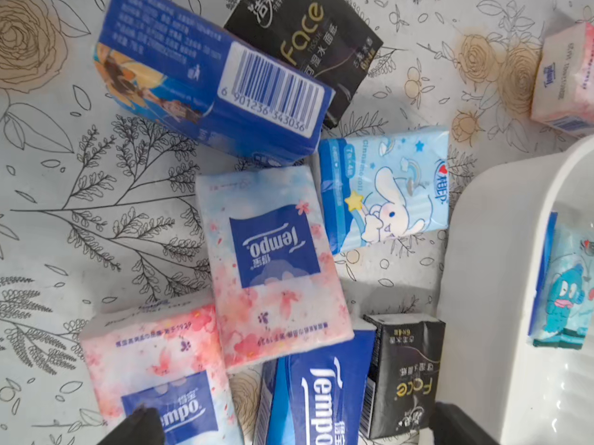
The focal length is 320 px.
In a y-up frame laid over the photo, is the y component of the offset vector from the small black packet near (x=406, y=376) toward the large black packet near (x=306, y=26) negative or positive? Answer in JSON.
=> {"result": "positive"}
Is it untrue that the corner pink packet near (x=163, y=381) is not right of the large black packet near (x=306, y=26)? Answer in JSON.
=> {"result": "no"}
Looking from the camera, on which side of the large black packet near (x=306, y=26) would you fail to find the corner pink packet near (x=163, y=381), right or left? Answer in JSON.
=> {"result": "right"}
For an observer way out past the small black packet near (x=406, y=376) and the barcode packet near (x=214, y=80), facing the camera, which would be the background object, the barcode packet near (x=214, y=80) or the small black packet near (x=406, y=376)? Answer in JSON.
=> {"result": "the barcode packet"}
If the arms must not cross, with one working from the image's left and the other from its right, which object goes to the left arm, the small black packet near (x=406, y=376) or the barcode packet near (x=214, y=80)? Answer in JSON.
=> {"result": "the barcode packet"}
Would a right-to-left scan of this photo reach the barcode packet near (x=214, y=80) before the rabbit packet near (x=385, y=189)? Answer in JSON.
=> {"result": "no"}
